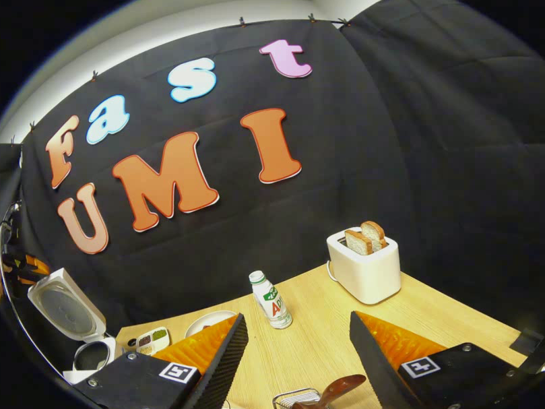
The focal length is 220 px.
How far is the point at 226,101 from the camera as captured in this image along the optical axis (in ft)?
2.296

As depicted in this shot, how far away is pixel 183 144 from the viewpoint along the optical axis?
0.694 m

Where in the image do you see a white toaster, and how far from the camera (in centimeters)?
(366,265), 39.4 centimeters

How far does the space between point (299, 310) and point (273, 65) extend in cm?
97.9

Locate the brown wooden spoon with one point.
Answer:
[327,397]

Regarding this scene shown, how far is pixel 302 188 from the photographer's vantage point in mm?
785

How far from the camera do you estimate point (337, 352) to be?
0.319m

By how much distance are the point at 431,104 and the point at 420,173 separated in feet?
1.077

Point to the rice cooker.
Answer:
(77,325)

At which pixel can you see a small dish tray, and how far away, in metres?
[151, 340], 0.516 metres

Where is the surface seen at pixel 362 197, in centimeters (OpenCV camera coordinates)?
(36.1, -3.8, 81.8)

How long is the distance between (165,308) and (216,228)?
0.500 m

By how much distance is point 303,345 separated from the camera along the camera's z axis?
1.222 feet

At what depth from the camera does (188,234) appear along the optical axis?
739 mm

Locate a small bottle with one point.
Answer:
(272,300)

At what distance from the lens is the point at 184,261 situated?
75.1cm

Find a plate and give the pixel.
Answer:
[201,322]

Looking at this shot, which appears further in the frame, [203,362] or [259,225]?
[259,225]

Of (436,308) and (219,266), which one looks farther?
(219,266)

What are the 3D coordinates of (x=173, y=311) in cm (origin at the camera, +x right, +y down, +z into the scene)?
(-45.1, 51.6, 77.2)

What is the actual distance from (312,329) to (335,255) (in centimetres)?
22.3

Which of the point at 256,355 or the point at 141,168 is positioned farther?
the point at 141,168

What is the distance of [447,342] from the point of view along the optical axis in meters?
0.206
